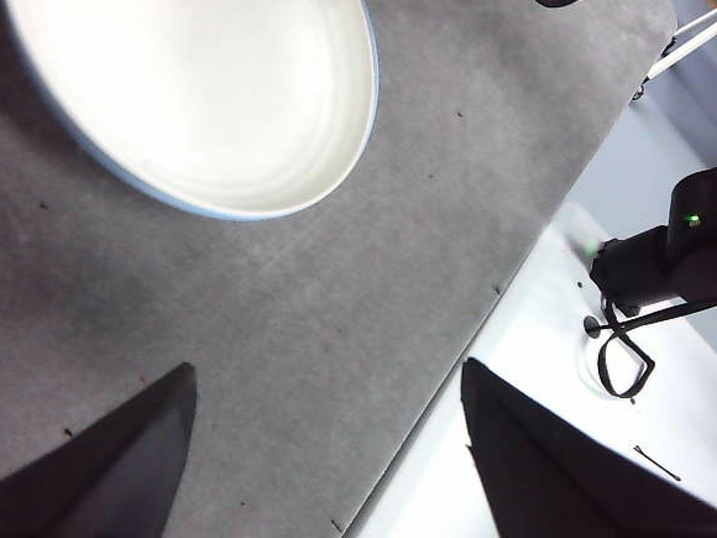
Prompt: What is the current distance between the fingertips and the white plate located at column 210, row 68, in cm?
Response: 24.9

